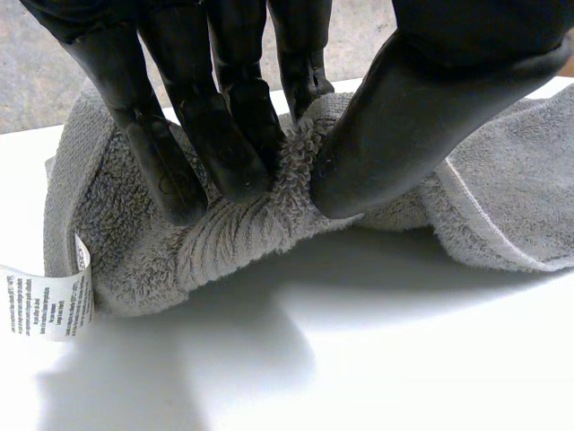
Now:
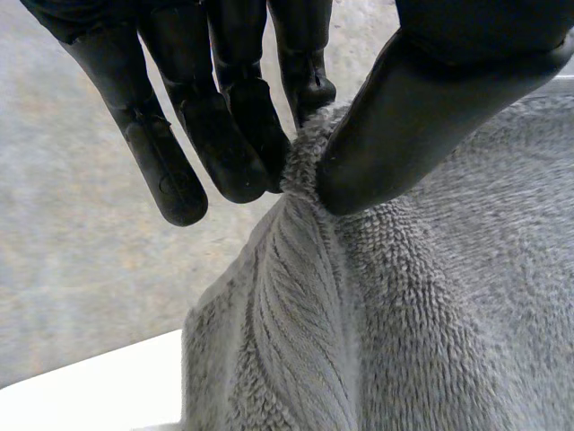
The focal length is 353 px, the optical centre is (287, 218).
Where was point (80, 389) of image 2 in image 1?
out of view
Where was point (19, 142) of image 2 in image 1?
out of view
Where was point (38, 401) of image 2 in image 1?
out of view
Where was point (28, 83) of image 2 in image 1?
out of view
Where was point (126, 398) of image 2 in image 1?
[5, 160]
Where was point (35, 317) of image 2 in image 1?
out of view
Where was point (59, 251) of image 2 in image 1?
out of view
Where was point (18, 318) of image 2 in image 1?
out of view
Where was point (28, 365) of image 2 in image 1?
out of view
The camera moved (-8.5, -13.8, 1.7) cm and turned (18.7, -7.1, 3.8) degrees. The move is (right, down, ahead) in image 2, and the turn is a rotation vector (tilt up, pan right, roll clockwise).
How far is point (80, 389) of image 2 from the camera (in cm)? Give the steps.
Same point in image 1: out of view, so can't triangulate
Estimated depth ≈ 49.8 cm
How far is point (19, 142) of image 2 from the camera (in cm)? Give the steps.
Same point in image 1: out of view, so can't triangulate
Estimated depth ≈ 51.8 cm
